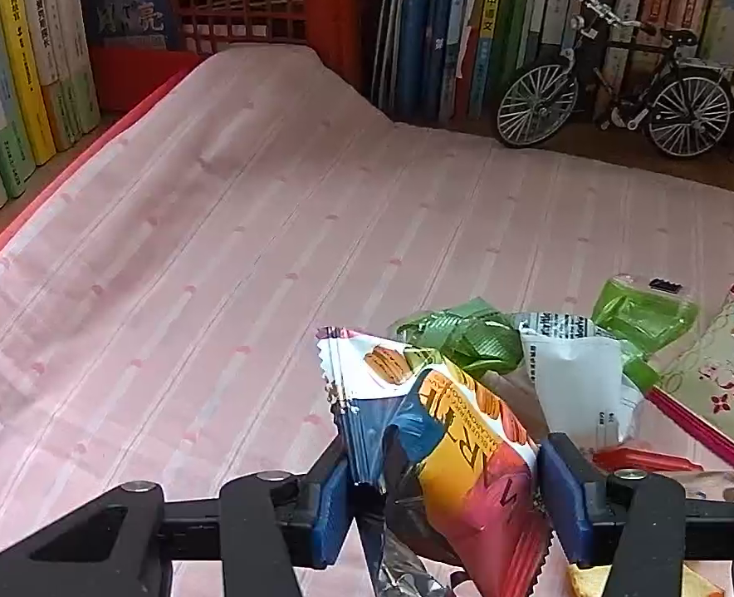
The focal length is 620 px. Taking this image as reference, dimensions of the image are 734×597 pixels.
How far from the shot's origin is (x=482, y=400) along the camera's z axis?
14.2cm

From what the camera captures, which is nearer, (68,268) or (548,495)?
(548,495)

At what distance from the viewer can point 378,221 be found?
13.05 inches

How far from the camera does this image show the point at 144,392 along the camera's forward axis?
257mm

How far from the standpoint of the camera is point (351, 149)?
1.249 feet

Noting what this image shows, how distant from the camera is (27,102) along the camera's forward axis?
371mm

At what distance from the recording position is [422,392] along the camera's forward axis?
0.438 ft

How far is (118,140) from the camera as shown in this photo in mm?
315

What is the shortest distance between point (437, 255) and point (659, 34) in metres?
0.212

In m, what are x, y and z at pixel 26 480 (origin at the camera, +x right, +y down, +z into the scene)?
(-0.147, 0.075, 0.227)

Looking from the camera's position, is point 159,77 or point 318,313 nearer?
point 318,313

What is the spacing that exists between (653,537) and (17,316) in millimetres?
269

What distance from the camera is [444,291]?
0.293m

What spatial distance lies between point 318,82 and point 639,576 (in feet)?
1.169

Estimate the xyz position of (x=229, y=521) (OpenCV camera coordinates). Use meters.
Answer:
(-0.021, 0.033, 0.088)

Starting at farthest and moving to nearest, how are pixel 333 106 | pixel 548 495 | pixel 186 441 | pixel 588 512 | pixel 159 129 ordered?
pixel 333 106 → pixel 159 129 → pixel 186 441 → pixel 548 495 → pixel 588 512

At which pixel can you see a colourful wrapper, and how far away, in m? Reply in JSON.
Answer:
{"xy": [461, 465], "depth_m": 0.126}

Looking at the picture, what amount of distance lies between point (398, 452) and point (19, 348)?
209mm
